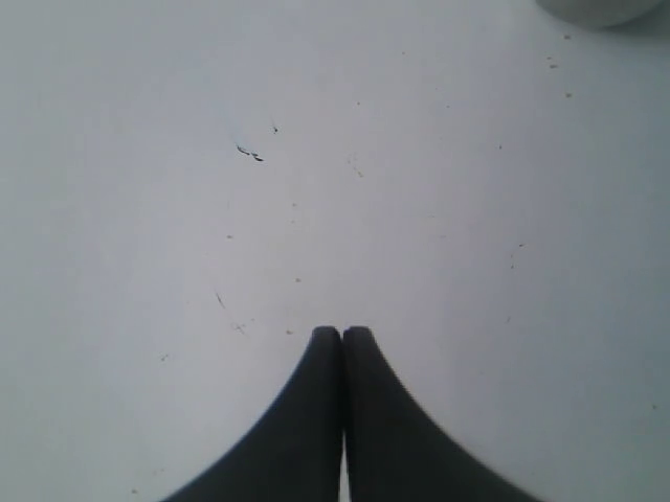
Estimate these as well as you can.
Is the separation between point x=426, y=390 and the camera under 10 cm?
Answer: No
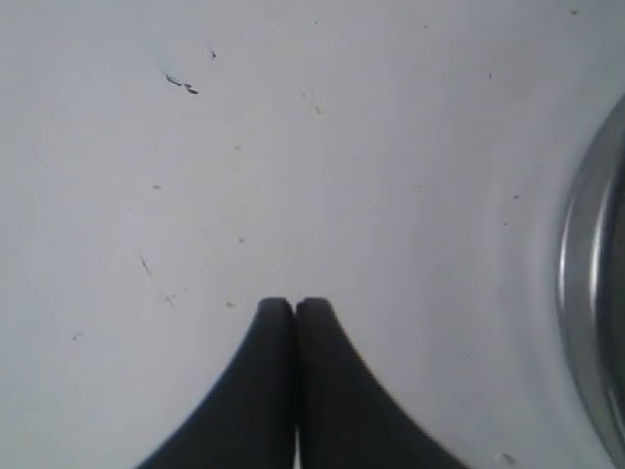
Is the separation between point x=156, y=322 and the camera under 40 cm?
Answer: Yes
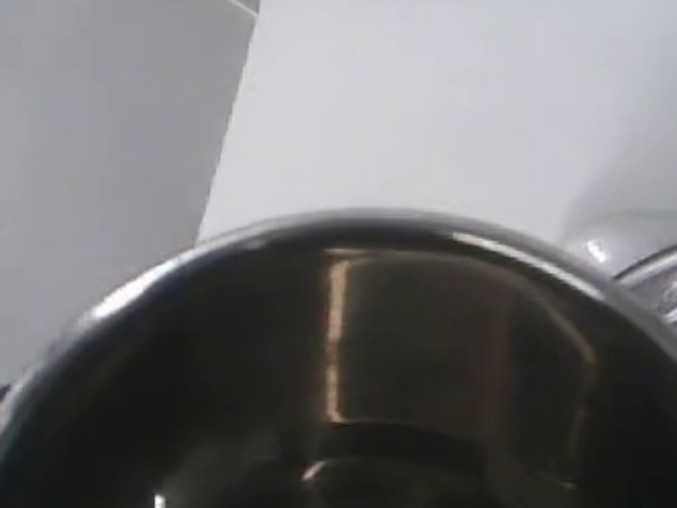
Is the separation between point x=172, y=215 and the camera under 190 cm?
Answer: Yes
